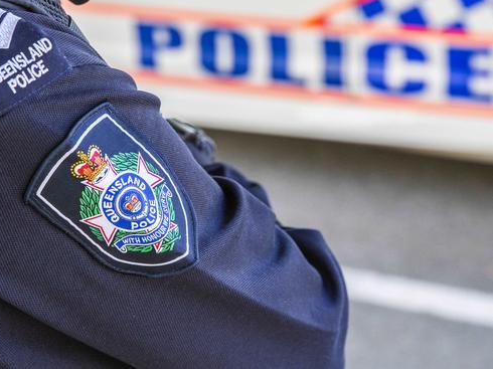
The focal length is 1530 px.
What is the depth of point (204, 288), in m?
0.877
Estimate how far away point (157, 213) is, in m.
0.846
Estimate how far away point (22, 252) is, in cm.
83.5
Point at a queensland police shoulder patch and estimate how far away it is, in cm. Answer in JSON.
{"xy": [117, 197], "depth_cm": 83.5}
